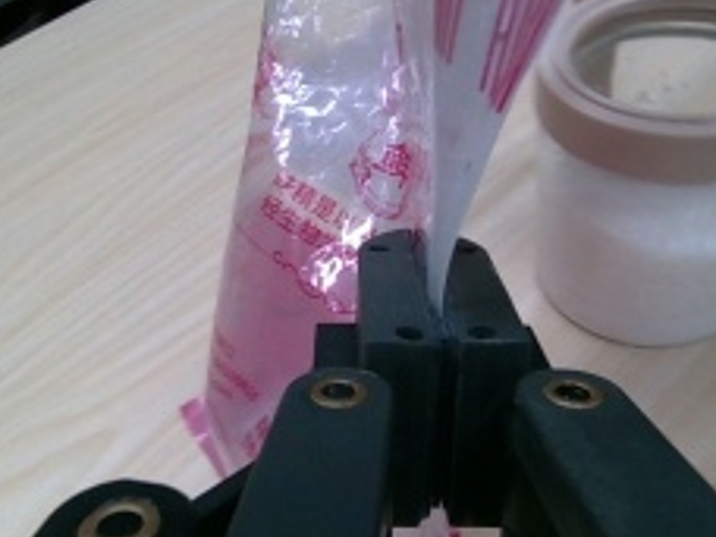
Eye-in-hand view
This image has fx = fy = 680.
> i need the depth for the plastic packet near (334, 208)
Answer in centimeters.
The plastic packet near (334, 208) sits about 12.8 centimeters away.
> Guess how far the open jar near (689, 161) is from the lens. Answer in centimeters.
I'd estimate 16.9 centimeters.
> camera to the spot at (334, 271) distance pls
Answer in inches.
That's 4.9 inches.
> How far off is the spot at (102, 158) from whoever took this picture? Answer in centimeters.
Around 37.3 centimeters.
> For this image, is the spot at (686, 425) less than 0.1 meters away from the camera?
Nope
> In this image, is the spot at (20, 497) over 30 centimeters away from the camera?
Nope
